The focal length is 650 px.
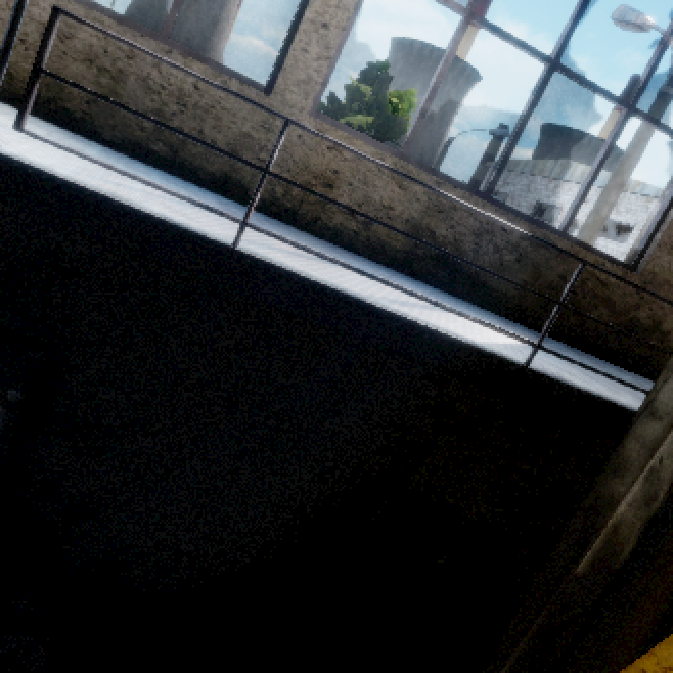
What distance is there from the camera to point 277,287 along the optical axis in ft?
11.2

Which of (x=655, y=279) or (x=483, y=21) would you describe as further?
(x=655, y=279)

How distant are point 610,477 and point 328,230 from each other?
3066mm

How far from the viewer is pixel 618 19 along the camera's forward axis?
513 inches

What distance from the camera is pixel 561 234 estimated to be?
657 cm

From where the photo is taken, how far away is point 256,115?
5.38 metres

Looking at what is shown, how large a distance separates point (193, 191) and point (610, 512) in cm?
354

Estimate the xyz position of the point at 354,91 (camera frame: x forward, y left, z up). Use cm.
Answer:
(2194, -54, 824)

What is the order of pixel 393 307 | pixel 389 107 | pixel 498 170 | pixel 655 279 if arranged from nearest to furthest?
pixel 393 307, pixel 498 170, pixel 655 279, pixel 389 107

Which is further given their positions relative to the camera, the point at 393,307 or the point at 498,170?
the point at 498,170

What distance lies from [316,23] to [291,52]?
30 cm

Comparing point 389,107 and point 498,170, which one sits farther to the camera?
point 389,107

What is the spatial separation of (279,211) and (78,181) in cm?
282

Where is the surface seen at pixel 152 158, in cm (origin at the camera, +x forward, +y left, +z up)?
(527, 153, 147)

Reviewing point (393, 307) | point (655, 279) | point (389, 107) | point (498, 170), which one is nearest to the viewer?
point (393, 307)

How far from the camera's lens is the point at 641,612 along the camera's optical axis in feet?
12.8

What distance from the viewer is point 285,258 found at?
362cm

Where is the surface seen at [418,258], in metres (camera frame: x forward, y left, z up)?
(6.19, -0.74, 0.73)

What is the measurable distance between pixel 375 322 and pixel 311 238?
2134mm

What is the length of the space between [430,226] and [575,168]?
37902 millimetres

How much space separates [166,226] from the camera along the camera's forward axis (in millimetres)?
3059

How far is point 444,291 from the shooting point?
6.37m

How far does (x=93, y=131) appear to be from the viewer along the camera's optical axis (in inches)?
200
